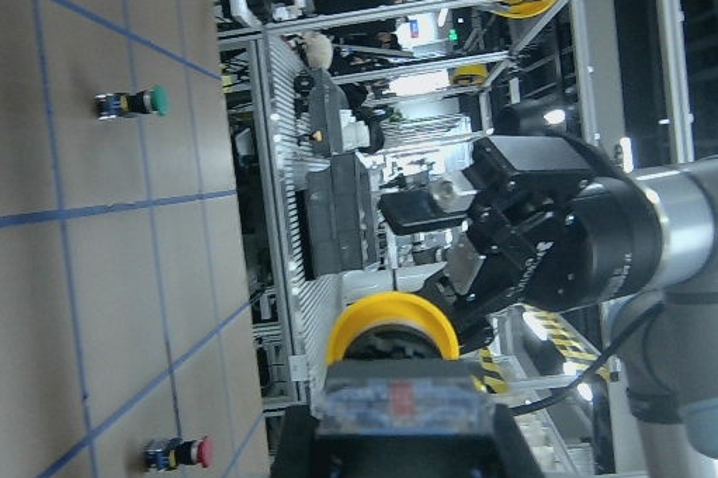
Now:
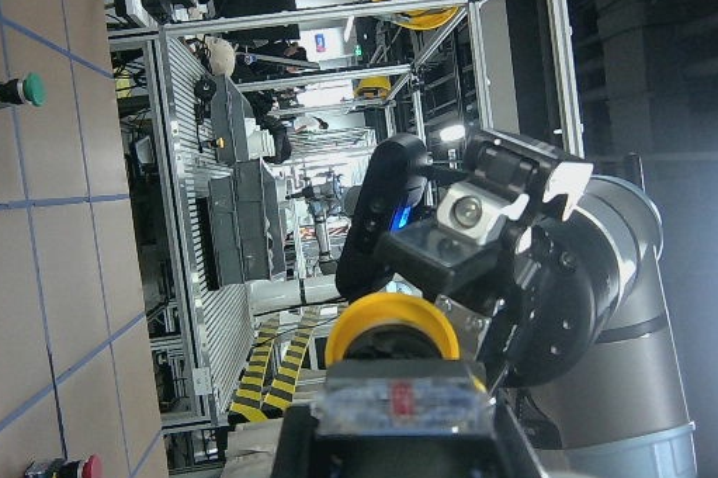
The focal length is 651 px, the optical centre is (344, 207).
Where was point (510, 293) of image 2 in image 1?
moved
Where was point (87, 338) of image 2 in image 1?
[199, 326]
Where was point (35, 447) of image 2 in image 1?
[155, 427]
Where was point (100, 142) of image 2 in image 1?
[211, 142]
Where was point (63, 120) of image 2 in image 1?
[179, 123]
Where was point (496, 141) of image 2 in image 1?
moved
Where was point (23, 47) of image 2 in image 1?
[145, 58]
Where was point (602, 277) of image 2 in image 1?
moved
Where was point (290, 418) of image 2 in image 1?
on the gripper
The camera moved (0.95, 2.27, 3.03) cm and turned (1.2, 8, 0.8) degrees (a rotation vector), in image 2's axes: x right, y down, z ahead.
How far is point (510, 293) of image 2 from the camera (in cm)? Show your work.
Same point in image 1: it moved, so can't triangulate
Depth ~ 22.3 cm
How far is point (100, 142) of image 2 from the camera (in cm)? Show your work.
Same point in image 1: (211, 142)
Lens distortion: small
Corrected for the turn = (211, 142) rotated by (-1.2, -8, -0.8) degrees = (112, 156)
Disparity in y = 156 - 142 = 14 px
Pixels from centre = 156 - 207 = -51 px
Depth = (focal length * move down - pixels from centre * move ahead) / disparity = (651 * 2.27 - (-51) * 3.03) / 14 = (1477.77 - (-154.53)) / 14 = 1632.3 / 14 = 116.6 cm
